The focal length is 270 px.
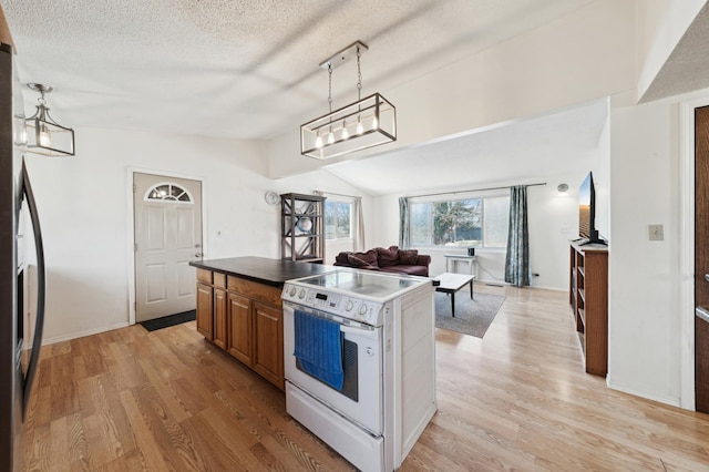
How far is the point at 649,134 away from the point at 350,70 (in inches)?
90.6

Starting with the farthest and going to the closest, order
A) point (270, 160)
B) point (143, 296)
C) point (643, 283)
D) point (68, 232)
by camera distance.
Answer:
point (270, 160), point (143, 296), point (68, 232), point (643, 283)

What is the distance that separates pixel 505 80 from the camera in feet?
7.47

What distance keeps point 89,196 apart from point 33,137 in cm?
102

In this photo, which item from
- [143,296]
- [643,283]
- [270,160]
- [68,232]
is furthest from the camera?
[270,160]

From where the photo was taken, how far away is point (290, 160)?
4418 millimetres

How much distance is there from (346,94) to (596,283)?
2943 millimetres

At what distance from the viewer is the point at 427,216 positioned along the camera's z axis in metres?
7.07

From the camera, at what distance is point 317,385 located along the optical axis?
1.63 m

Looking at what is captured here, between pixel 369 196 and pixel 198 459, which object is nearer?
pixel 198 459

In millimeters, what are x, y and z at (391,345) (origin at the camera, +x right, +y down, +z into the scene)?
(186, 547, 1378)

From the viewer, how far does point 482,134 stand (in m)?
3.88

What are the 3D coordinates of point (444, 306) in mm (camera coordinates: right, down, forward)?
(1372, 1069, 4176)

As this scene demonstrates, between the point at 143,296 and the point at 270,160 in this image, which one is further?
the point at 270,160

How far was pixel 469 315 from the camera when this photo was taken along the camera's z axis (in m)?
3.77

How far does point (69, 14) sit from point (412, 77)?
2.51 meters

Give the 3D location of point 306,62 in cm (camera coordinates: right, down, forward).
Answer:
(-41, -146, 232)

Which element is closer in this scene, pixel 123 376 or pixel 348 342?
pixel 348 342

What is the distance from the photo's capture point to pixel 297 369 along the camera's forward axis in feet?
5.76

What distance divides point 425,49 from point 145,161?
367 centimetres

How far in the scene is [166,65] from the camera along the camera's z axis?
217 centimetres

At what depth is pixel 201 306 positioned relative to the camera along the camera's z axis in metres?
2.90

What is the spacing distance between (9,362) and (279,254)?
182 inches
